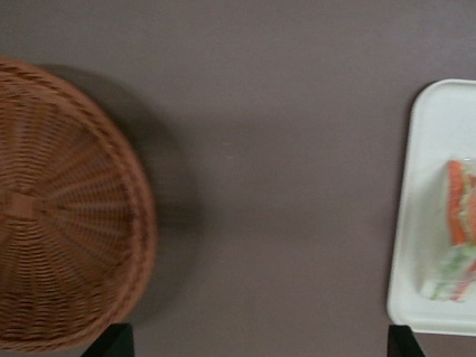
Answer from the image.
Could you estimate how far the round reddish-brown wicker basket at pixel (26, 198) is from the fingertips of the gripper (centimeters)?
About 38.5 centimeters
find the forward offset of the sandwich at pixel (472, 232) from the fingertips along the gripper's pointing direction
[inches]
About 7.3 inches
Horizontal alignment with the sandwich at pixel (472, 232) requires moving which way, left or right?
Right
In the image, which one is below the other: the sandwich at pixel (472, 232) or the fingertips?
The fingertips
